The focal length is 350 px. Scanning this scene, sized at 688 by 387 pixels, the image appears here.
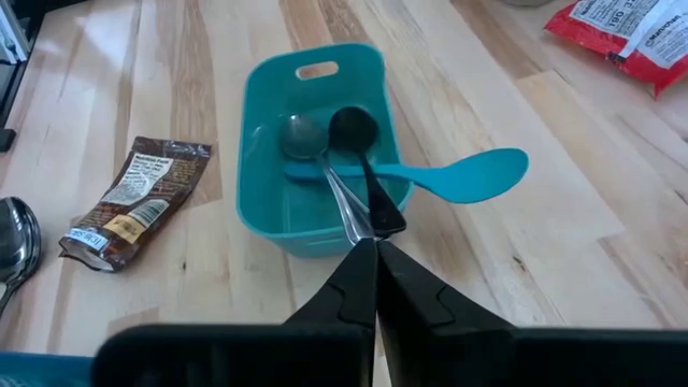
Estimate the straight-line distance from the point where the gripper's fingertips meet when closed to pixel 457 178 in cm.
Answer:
10.9

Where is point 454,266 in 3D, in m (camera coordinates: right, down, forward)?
(0.072, 0.046, 0.228)

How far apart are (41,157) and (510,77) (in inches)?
17.69

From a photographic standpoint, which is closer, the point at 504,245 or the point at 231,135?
the point at 504,245

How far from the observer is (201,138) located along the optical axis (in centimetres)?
32.2

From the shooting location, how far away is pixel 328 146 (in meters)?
0.280

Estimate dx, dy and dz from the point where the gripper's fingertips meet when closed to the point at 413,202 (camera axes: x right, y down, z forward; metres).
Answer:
(0.041, -0.013, 0.147)

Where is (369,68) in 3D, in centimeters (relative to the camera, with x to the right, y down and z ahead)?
(2.0, -9.8, 26.8)

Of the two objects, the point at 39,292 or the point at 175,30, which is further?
the point at 175,30

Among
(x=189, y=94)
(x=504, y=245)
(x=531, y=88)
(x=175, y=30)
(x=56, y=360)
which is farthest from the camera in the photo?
(x=175, y=30)

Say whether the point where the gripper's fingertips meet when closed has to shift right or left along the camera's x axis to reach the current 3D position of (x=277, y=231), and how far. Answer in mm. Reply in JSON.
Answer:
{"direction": "left", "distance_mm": 56}

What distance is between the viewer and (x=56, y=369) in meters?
0.168

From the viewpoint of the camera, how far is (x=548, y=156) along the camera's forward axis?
0.849 feet

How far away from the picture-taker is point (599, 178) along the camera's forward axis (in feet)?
0.800

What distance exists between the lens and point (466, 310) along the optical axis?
2.47 inches

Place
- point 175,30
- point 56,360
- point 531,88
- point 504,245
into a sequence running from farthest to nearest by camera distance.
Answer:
point 175,30
point 531,88
point 504,245
point 56,360

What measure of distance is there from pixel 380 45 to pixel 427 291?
32.9 cm

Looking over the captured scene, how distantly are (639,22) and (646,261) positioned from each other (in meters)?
0.188

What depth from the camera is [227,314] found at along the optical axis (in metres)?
0.234

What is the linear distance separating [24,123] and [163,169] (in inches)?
7.96

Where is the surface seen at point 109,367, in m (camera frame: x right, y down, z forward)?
(-0.023, 0.017, 0.034)

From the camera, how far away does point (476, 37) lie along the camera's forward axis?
337 mm

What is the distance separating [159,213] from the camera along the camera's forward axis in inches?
10.63

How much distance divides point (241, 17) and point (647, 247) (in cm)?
44.3

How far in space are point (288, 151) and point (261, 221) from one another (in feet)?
0.252

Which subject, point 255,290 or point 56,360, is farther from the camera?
point 255,290

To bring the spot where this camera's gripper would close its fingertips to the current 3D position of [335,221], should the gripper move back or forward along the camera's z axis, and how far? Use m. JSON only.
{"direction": "forward", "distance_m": 0.144}
